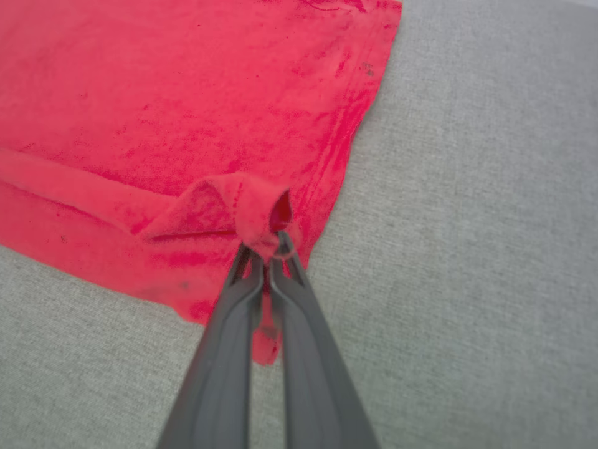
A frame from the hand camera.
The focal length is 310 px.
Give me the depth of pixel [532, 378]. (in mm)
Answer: The camera is 148 mm from pixel [532, 378].
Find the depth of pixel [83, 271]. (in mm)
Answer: The camera is 150 mm from pixel [83, 271].
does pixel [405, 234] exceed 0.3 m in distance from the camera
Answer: nope
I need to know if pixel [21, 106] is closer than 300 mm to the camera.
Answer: yep
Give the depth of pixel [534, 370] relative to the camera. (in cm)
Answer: It's roughly 14.9 cm from the lens.
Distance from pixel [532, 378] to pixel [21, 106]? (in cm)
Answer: Estimated: 33.6 cm.
